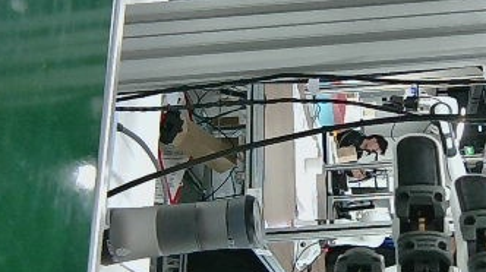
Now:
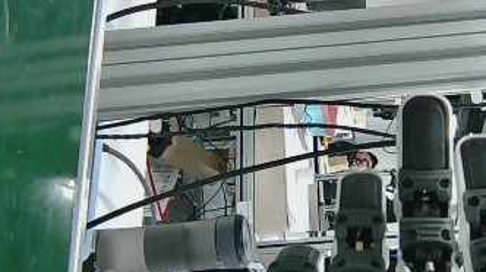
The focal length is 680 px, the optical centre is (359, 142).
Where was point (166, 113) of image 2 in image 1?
[182, 86]
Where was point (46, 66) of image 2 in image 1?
[72, 27]
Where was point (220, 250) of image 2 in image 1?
[231, 230]
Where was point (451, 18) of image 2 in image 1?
out of view
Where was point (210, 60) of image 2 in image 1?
[225, 34]
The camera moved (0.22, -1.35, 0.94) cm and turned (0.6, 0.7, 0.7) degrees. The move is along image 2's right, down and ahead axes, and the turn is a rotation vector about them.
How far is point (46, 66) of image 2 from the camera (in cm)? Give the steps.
In image 1: (72, 27)
Lens distortion: small
Without the rotation = (72, 27) rotated by (-0.6, -0.7, -0.7) degrees = (61, 37)
Disparity in y = 37 − 66 = -29 px
Pixels from centre = 37 − 142 = -105 px
Depth = (focal length × move down − pixels from centre × move ahead) / disparity = (680 × (-1.35) − (-105) × 0.94) / (-29) = (-918 − (-98.7)) / (-29) = -819.3 / (-29) = 28.3 cm
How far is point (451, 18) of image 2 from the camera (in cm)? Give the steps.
In image 1: out of view, so can't triangulate
Estimated depth ≈ 49.6 cm
